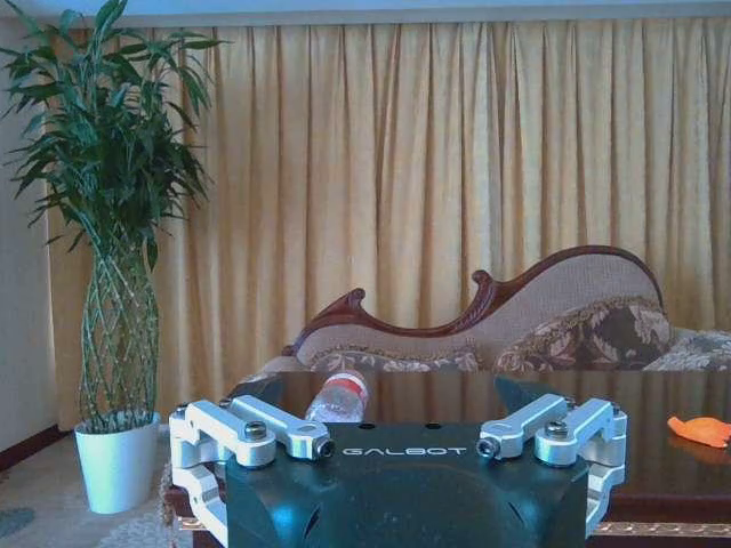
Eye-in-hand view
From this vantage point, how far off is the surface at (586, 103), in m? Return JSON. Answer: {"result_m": 2.53}
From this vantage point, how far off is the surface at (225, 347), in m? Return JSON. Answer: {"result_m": 2.56}
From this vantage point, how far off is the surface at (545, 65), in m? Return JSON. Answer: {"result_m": 2.53}
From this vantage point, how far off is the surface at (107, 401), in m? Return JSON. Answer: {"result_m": 1.89}
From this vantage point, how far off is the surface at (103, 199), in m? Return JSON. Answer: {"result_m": 1.80}
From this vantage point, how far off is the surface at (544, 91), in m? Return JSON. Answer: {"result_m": 2.54}
